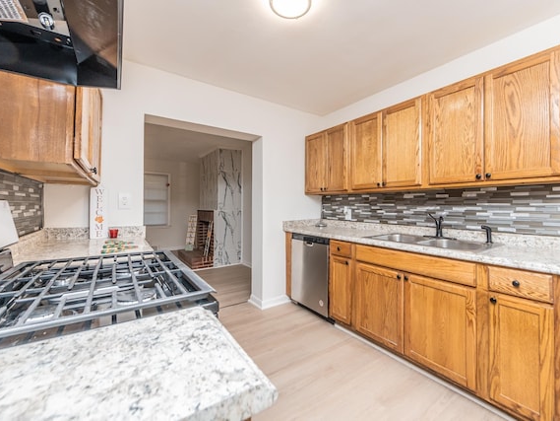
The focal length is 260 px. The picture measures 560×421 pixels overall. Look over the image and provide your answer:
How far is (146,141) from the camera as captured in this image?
4.54 m

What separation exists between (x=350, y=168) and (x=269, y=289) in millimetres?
1660

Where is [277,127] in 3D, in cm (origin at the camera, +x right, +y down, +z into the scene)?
(-3, -100, 310)

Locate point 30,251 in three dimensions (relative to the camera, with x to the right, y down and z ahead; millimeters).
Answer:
(-1475, 244, 1549)

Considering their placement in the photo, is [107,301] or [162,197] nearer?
[107,301]

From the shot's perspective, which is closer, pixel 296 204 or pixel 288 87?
pixel 288 87

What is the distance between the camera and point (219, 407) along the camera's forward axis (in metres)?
0.36

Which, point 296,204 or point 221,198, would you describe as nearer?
point 296,204

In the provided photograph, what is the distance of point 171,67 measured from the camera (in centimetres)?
232

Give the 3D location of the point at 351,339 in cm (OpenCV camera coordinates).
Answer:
(64, 113, 223)

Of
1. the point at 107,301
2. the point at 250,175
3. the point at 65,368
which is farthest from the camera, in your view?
the point at 250,175

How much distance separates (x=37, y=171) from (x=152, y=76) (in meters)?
1.39

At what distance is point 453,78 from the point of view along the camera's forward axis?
6.99 feet

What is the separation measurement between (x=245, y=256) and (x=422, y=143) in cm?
378

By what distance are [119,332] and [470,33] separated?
2607 millimetres

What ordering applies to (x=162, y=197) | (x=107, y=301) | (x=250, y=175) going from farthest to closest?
(x=162, y=197) → (x=250, y=175) → (x=107, y=301)

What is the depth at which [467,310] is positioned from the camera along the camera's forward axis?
1505mm

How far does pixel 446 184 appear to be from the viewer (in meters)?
1.91

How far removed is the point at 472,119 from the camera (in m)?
1.75

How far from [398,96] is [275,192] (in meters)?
1.65

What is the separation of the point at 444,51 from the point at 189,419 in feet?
8.87

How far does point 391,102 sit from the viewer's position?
2.62 metres

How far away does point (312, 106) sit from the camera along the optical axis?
318 centimetres
